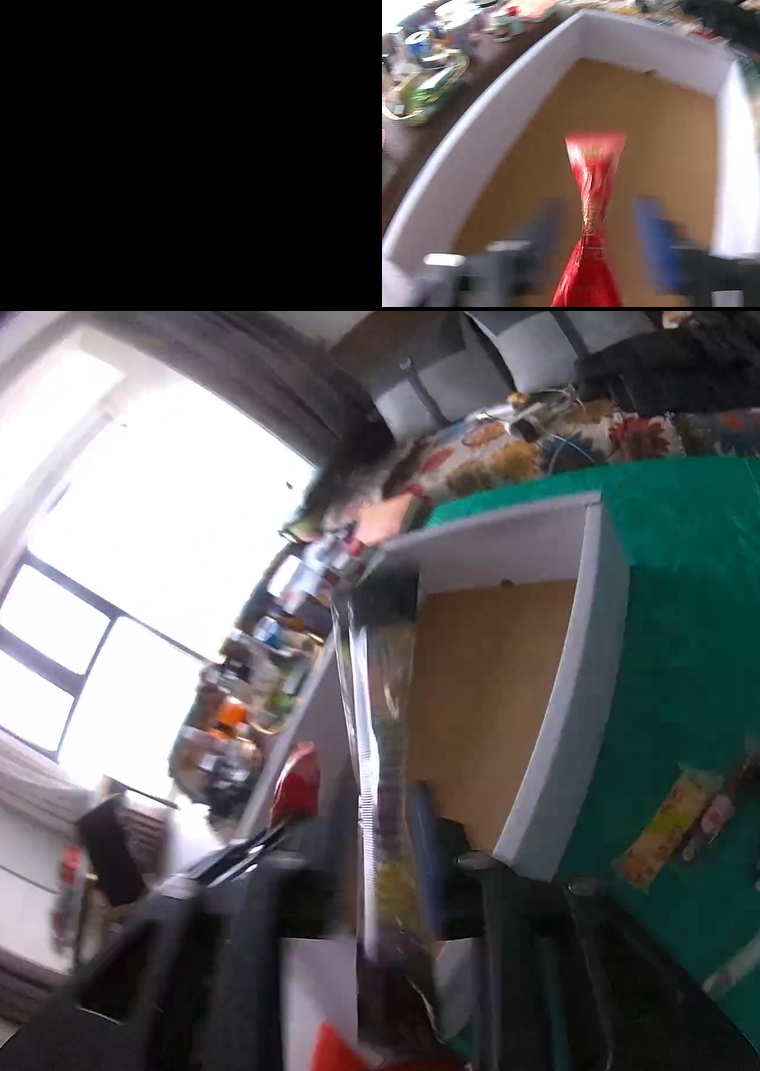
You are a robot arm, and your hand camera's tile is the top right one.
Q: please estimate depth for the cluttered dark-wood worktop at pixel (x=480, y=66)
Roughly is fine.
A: From the lens, the cluttered dark-wood worktop at pixel (x=480, y=66) is about 0.57 metres away.
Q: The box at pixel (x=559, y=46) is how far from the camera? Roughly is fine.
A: The box at pixel (x=559, y=46) is at a depth of 0.34 metres.
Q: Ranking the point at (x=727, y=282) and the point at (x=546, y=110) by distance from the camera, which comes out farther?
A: Between the point at (x=727, y=282) and the point at (x=546, y=110), the one lying at greater depth is the point at (x=546, y=110).
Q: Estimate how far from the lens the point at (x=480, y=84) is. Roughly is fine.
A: The distance from the camera to the point at (x=480, y=84) is 0.53 metres.
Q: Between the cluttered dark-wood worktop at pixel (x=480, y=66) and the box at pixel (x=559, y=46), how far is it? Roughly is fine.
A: A straight line from the box at pixel (x=559, y=46) to the cluttered dark-wood worktop at pixel (x=480, y=66) would be 0.34 metres long.
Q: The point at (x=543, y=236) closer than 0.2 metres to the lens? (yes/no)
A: yes
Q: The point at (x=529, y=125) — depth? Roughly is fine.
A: In this image, the depth of the point at (x=529, y=125) is roughly 0.33 metres.
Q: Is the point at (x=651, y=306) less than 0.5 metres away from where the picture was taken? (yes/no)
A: yes
